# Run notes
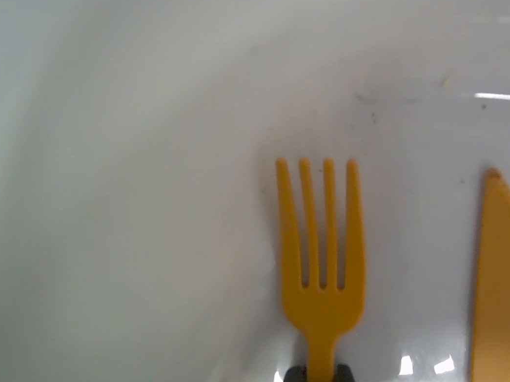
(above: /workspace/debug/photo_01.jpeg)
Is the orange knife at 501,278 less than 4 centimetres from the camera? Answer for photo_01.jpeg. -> No
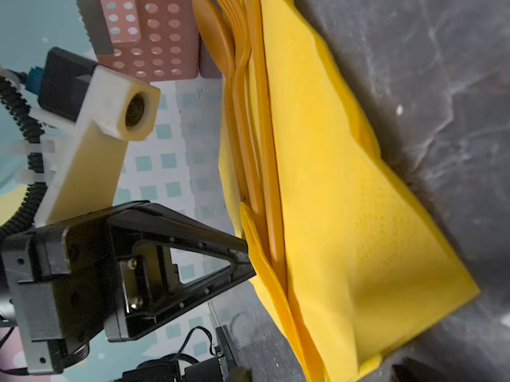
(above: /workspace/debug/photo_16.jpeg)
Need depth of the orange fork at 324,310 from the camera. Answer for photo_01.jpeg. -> Roughly 8.4 centimetres
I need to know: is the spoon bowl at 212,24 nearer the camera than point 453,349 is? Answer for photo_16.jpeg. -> No
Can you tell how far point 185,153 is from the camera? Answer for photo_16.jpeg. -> Roughly 78.7 centimetres
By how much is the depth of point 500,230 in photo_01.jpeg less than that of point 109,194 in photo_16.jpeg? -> 14.9 centimetres
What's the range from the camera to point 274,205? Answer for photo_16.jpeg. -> Roughly 16.2 centimetres
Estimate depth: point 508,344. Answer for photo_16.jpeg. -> Roughly 5.1 centimetres
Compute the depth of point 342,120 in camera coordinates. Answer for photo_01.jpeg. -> Roughly 7.8 centimetres
